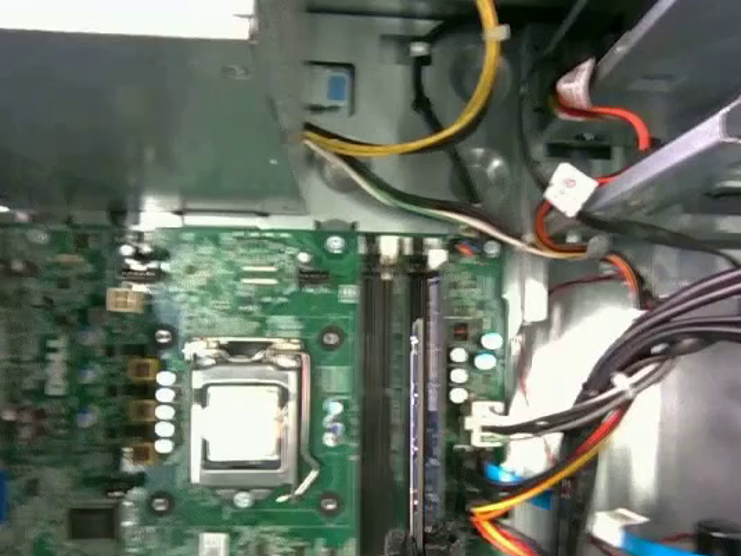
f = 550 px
> How far is it from the motherboard located at column 201, row 419 over to the processor socket located at column 251, row 408? Roughly is fine.
roughly 2 cm
> What's the depth to the processor socket? Roughly is fine.
roughly 24 cm
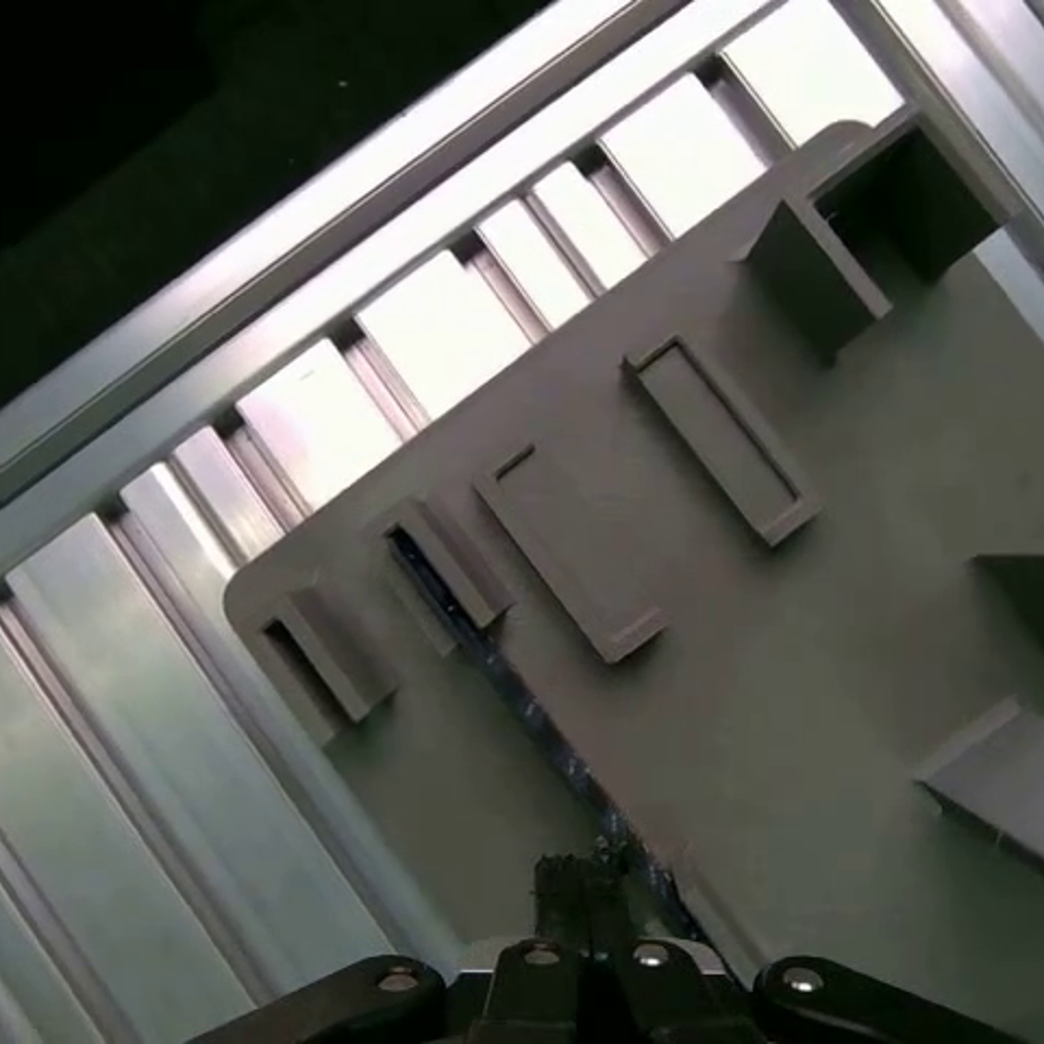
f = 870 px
> How far is it from the grey holder block located at column 721, row 425 over to the grey fixture block located at column 579, row 555? Roughly is fine.
roughly 5 cm
> What's the depth to the grey holder block located at column 721, row 425? Roughly is fine.
roughly 21 cm
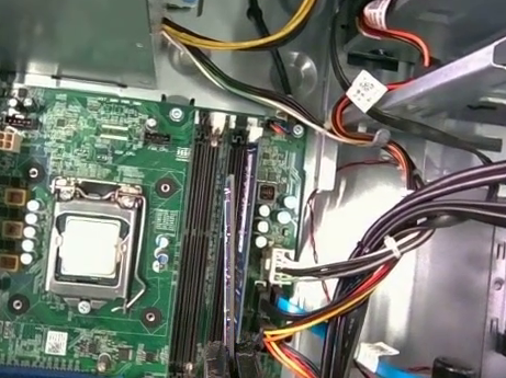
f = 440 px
> How far is it from the processor socket located at column 98, row 217 over to the motherboard located at column 48, row 273? Roughly is fine.
roughly 4 cm
> What's the depth to the processor socket located at column 98, row 217? Roughly is fine.
roughly 24 cm
